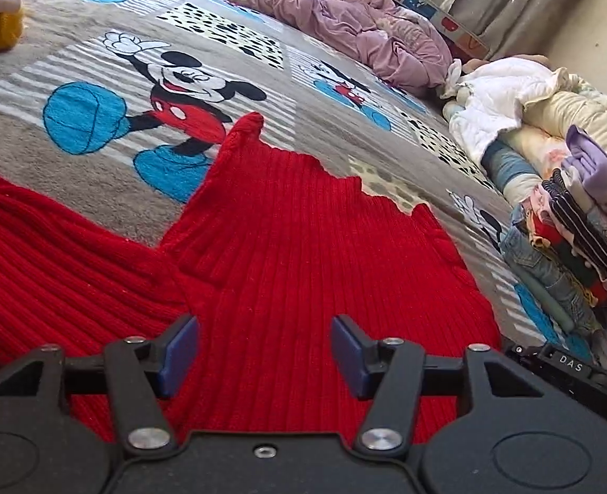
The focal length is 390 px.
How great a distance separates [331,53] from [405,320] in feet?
3.842

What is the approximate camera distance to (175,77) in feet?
1.386

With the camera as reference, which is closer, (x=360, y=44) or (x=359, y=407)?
(x=359, y=407)

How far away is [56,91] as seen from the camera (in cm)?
28.3

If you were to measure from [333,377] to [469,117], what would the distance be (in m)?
1.176

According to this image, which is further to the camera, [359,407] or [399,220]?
[399,220]

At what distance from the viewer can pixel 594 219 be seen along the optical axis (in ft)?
1.531

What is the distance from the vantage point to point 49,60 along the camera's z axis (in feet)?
1.035

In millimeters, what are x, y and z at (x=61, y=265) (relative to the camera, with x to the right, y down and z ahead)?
(-120, 10, 169)

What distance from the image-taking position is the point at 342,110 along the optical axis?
67.9 centimetres

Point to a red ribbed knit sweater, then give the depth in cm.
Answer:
[306, 252], 28.8 cm

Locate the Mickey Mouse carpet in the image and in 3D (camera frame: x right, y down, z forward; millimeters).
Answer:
(90,35), at (-281, -285, 416)

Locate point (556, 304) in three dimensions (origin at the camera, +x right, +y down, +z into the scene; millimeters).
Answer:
(411, 96, 537)

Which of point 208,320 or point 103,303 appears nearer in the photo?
point 103,303

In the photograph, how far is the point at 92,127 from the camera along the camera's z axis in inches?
10.79

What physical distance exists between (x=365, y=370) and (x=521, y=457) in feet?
0.181

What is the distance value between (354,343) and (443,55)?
5.400 ft

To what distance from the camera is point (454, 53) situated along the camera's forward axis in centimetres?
166.4

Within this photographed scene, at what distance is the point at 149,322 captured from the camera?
0.169 metres
